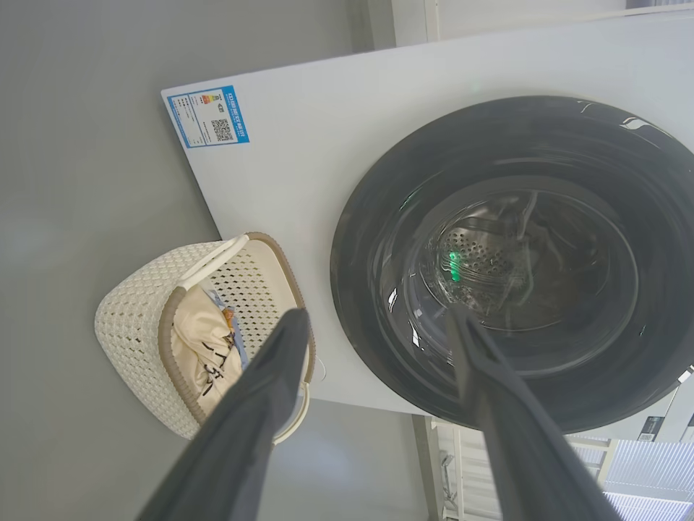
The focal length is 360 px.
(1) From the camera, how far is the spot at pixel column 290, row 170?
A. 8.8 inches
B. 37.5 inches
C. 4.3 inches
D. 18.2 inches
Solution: D.
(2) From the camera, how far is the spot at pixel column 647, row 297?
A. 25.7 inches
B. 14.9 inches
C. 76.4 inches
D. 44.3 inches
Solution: B.
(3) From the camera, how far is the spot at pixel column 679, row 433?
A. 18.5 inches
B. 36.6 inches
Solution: A.
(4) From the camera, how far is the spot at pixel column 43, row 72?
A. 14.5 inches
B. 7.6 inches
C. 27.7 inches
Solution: A.
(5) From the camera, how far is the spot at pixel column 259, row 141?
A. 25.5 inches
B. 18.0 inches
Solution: B.
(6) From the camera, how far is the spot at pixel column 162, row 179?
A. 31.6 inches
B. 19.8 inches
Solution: B.
